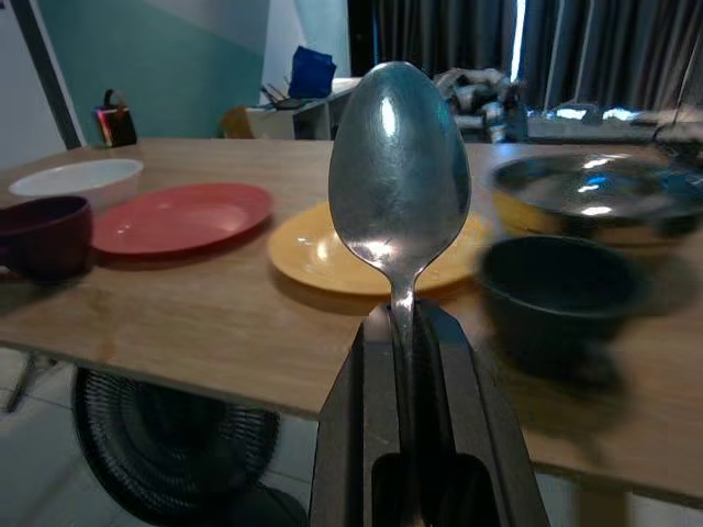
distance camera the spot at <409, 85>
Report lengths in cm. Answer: approx. 13.2 cm
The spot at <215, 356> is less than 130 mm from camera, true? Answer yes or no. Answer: no
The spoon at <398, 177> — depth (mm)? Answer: approx. 125 mm
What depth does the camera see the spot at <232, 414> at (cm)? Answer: approx. 62.4 cm
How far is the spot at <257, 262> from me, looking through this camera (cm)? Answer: approx. 42.8 cm
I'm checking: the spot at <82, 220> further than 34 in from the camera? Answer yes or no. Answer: no
